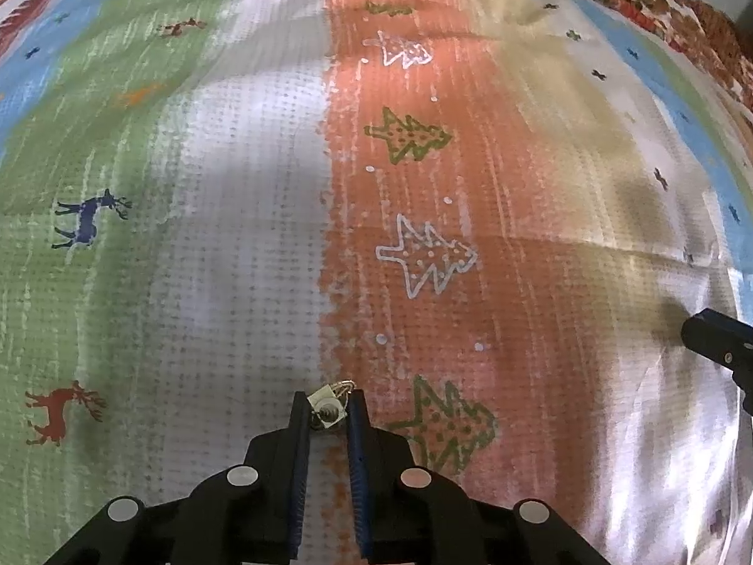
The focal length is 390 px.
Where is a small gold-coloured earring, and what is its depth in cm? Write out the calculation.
Position in the image: (329, 405)
Edge pixels: (329, 384), (336, 424)
Size in pixels = sqrt((336 - 329)**2 + (424 - 384)**2) = 41 px
Physical size ~ 1.3 cm
Distance from the camera = focal length * physical size / size in pixels = 390 * 1.3 / 41 = 12.4 cm
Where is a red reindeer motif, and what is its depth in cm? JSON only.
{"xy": [55, 414], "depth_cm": 11.3}
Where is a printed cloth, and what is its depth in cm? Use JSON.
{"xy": [258, 198], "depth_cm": 15.1}
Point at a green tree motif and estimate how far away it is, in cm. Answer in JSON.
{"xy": [446, 424], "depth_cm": 12.8}
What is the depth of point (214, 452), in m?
0.116
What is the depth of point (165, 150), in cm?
15.2
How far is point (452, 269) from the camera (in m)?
0.149
